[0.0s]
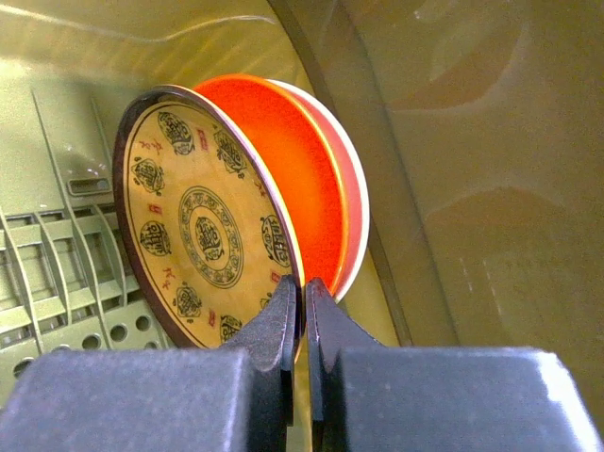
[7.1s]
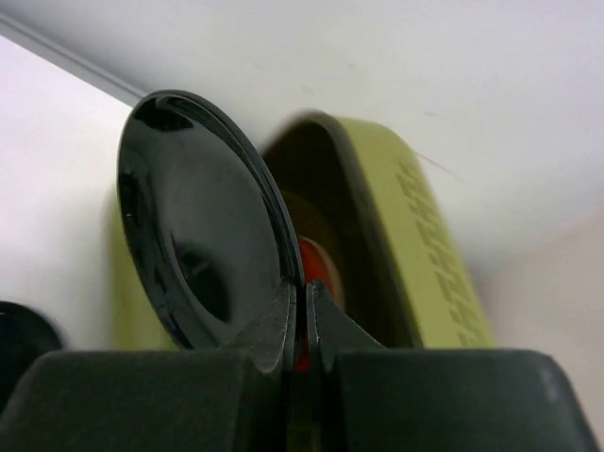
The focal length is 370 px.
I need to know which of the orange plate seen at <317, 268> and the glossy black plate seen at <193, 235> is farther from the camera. the orange plate
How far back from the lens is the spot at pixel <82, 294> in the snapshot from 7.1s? roughly 41.7 cm
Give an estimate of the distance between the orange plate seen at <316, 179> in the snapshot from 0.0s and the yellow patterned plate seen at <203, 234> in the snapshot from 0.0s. roughly 6.1 cm
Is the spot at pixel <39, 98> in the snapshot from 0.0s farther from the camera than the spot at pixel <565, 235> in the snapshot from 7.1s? no
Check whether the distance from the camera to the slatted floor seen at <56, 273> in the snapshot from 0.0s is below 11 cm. no
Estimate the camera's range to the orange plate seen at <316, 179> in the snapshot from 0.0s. roughly 17.3 cm
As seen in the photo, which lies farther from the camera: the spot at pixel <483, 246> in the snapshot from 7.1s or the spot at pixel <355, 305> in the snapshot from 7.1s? the spot at pixel <483, 246> in the snapshot from 7.1s
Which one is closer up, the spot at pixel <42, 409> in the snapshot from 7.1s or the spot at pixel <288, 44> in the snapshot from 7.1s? the spot at pixel <42, 409> in the snapshot from 7.1s
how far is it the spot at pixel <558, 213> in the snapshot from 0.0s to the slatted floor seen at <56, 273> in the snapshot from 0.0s roughly 26.1 cm
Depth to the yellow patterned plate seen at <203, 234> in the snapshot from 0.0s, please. roughly 18.0 cm
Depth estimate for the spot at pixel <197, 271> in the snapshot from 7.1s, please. roughly 21.1 cm
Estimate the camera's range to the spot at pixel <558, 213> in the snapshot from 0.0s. roughly 17.8 cm
